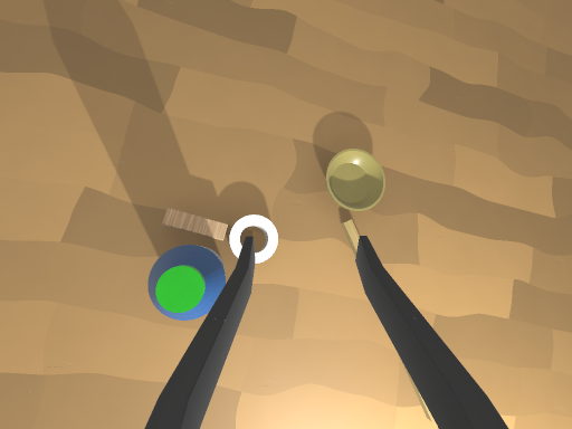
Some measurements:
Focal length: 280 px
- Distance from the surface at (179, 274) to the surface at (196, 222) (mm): 125
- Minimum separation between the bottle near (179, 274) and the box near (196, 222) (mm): 12
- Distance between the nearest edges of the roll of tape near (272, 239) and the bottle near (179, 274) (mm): 15
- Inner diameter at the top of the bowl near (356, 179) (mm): 74
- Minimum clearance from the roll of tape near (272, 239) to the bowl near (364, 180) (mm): 79
